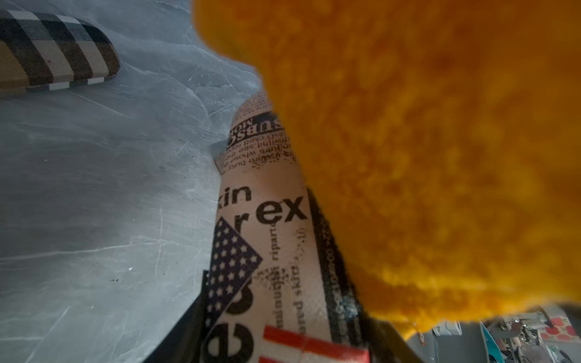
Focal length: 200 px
Find the real distance, not the image one, between the plaid case @ (54, 53) and the eyeglass case @ (271, 252). (Unit: cm)
27.9 cm
Find the real distance, not the image one, between the point at (170, 215) and the point at (260, 254). (Unit: cm)
21.6 cm
Find the real distance, not the image one, between the point at (61, 281) and the point at (228, 125). (Unit: cm)
27.3 cm
Find the real distance, not the image one, between the point at (471, 346) and the point at (260, 281). (Unit: cm)
103.9 cm
What is the depth separation between the eyeglass case @ (271, 252) and the plaid case @ (54, 53), the farther of the two, in cm?
11.6 cm
How far does the camera sit from the point at (170, 215), in cm?
24.9 cm
